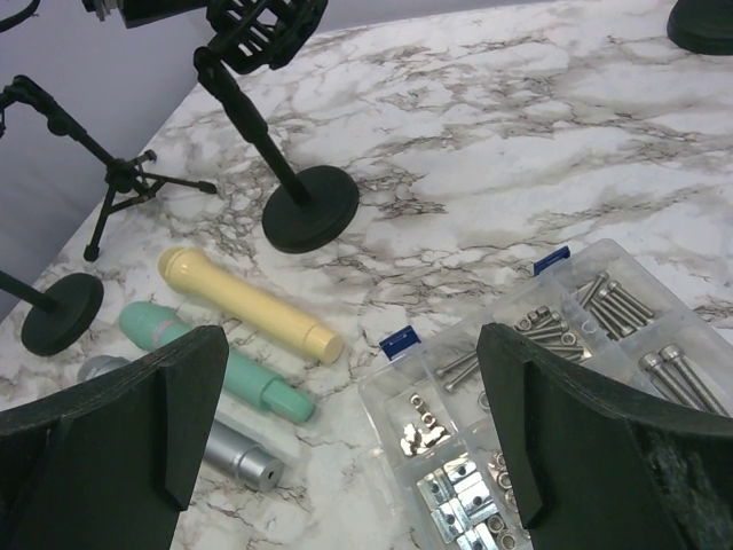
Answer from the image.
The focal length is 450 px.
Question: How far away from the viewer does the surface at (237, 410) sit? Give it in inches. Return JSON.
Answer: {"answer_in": 14.9}

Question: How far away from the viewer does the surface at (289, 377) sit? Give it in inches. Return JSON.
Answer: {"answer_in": 14.9}

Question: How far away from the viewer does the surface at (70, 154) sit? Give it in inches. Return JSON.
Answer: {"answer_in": 26.6}

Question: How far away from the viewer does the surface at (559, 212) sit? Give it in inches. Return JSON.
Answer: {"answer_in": 14.5}

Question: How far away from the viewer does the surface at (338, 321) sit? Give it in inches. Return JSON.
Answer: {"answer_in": 15.4}

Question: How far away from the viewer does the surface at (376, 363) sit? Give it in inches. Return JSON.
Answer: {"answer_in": 14.0}

